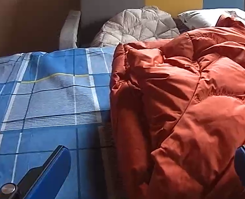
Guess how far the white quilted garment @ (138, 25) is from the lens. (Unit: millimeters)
The depth is 922 mm.
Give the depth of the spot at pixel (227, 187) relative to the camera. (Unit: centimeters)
It's 12.9 cm away.
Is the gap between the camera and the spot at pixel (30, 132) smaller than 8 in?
Nope
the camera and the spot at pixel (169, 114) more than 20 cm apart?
Nope
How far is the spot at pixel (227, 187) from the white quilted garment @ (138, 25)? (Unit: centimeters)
~90.2 cm
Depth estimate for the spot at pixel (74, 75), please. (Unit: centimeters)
Somewhere near 43.9 cm.
